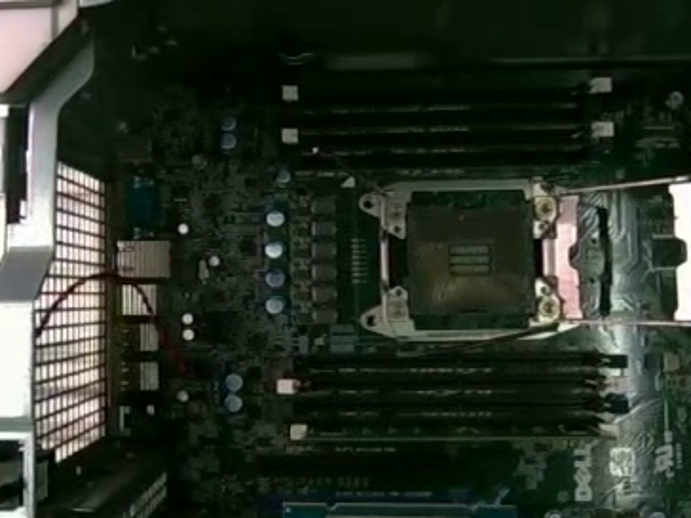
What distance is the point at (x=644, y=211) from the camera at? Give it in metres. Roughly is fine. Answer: Estimated at 0.36 m.
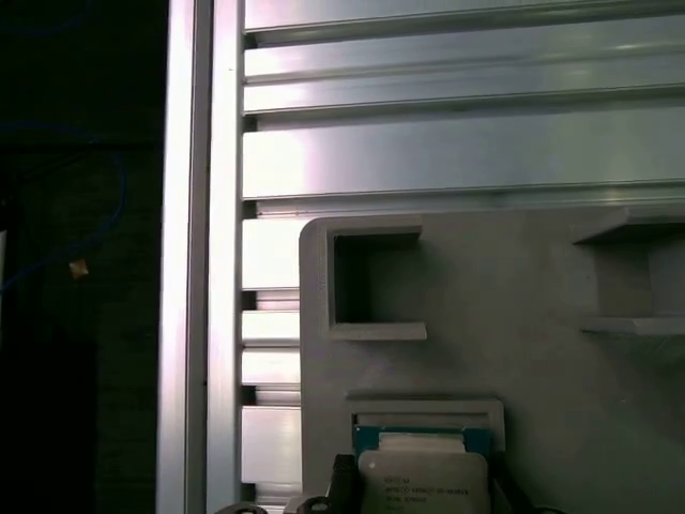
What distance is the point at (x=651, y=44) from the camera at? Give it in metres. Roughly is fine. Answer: Estimated at 0.17 m.
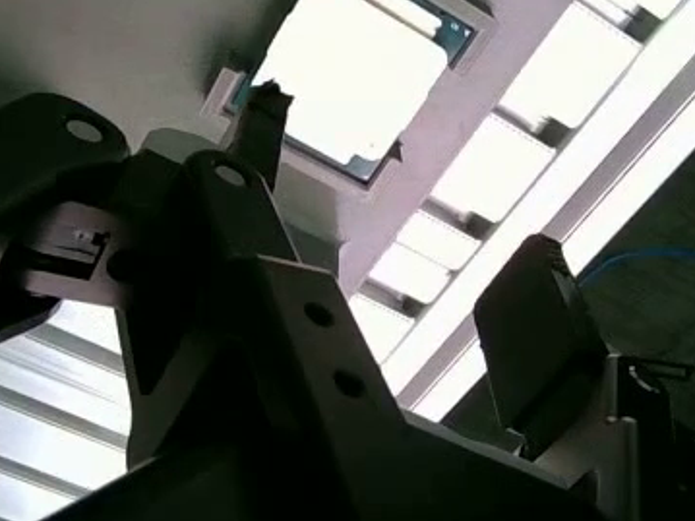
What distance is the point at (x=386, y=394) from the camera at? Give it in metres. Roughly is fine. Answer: Estimated at 0.08 m.
